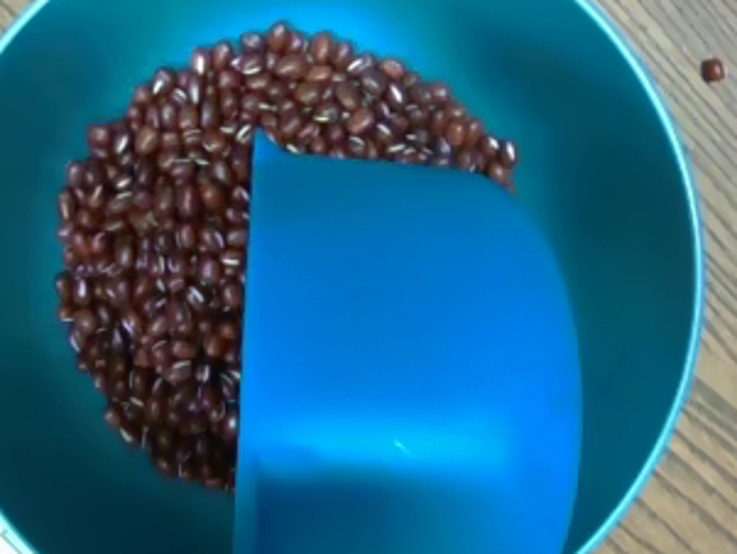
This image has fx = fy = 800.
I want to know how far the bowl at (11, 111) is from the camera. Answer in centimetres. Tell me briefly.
About 16.9 centimeters.

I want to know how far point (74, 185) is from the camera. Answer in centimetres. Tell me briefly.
About 20.3 centimeters.

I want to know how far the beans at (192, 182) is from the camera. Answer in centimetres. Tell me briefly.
About 20.4 centimeters.

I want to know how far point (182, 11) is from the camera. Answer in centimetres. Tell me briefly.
About 19.1 centimeters.

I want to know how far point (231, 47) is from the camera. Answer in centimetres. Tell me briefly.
About 20.9 centimeters.

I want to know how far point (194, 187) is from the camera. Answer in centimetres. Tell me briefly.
About 20.4 centimeters.

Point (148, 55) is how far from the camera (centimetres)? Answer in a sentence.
Point (148, 55) sits about 19.9 centimeters away.

